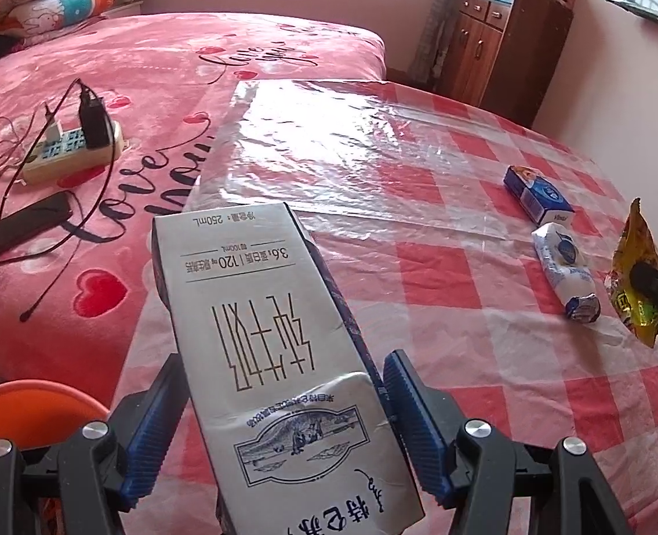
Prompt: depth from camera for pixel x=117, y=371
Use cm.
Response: 23.8 centimetres

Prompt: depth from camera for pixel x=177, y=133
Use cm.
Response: 49.1 centimetres

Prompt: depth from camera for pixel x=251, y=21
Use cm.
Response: 122.2 centimetres

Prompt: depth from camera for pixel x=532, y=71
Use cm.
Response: 125.6 centimetres

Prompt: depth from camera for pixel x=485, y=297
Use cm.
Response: 22.9 centimetres

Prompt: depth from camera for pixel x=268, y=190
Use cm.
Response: 26.6 centimetres

